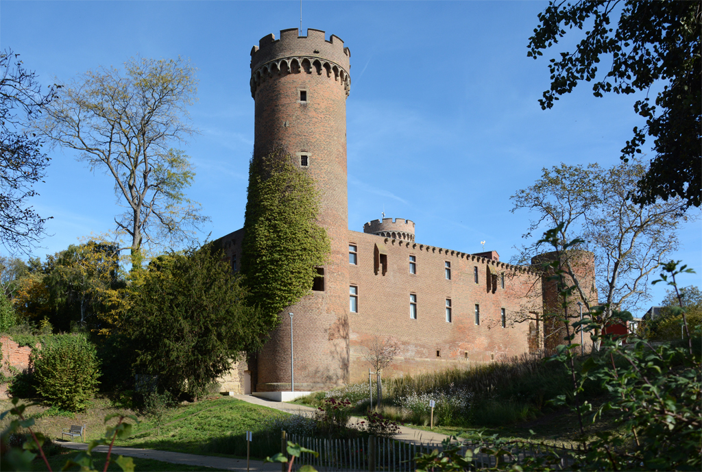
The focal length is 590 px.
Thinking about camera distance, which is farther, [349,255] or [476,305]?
[476,305]

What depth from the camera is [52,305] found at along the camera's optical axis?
33.4 metres

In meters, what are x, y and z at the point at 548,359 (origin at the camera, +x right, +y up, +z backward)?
(1.25, -0.79, -3.72)

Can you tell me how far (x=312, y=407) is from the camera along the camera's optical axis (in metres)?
23.1

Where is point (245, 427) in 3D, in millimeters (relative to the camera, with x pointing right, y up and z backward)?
(-3329, -6072, -18516)

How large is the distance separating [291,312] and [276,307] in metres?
0.75

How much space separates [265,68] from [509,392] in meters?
20.8

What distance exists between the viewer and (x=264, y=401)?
25.5 metres

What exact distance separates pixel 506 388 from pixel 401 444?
315 inches

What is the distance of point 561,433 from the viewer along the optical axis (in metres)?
13.9

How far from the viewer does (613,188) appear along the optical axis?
2541 cm

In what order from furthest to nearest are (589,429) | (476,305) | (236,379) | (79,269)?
(476,305) → (79,269) → (236,379) → (589,429)

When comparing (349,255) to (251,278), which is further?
(349,255)

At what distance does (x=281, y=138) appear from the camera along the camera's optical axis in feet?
97.4

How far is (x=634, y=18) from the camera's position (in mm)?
10109

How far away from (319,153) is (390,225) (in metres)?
21.0

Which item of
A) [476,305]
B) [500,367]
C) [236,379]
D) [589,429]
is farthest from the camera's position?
[476,305]

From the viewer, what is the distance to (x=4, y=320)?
27500mm

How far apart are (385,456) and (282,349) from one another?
1573 centimetres

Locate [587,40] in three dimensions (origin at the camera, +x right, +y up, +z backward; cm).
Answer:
(406, 335, -1004)

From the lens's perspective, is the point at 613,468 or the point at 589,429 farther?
the point at 589,429

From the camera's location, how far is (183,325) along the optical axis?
2266 cm

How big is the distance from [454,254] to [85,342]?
24.3 m
